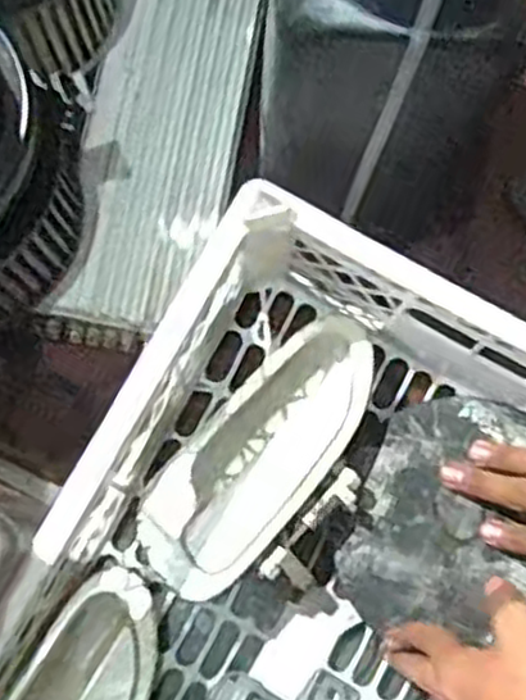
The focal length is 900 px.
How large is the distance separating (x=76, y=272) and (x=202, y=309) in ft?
0.346

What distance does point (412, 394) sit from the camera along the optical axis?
605 millimetres

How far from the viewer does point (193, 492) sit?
0.546 metres

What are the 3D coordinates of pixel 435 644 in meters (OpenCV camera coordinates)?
(0.097, 0.166, 0.516)

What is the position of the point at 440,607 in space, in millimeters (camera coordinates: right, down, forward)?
(110, 159, 564)

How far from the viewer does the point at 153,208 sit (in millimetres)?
583

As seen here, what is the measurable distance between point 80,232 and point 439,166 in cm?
24.6

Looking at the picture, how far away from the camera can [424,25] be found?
35.8 cm

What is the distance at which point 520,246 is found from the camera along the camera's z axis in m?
0.632

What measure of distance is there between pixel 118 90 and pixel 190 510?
0.903ft

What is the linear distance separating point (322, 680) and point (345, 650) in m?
0.066

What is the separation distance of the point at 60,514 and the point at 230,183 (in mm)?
228

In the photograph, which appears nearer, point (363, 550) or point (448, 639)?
point (448, 639)

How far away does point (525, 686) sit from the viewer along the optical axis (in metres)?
0.417

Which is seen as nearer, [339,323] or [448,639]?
[448,639]

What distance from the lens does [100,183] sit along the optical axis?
576 mm

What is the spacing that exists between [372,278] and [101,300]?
0.174m

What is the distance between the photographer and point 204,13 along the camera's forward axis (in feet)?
2.011

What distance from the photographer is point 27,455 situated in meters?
0.596

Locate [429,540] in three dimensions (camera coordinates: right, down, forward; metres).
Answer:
(0.103, 0.118, 0.566)
